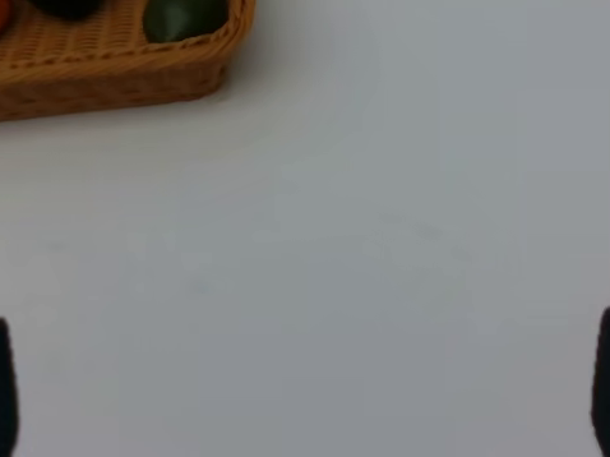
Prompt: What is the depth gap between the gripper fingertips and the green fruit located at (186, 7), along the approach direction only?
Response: 42.0 centimetres

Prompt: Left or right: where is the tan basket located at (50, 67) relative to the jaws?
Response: left

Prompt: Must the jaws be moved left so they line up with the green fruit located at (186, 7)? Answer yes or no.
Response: yes

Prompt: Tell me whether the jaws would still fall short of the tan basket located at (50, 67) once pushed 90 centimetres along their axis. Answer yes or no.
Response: no

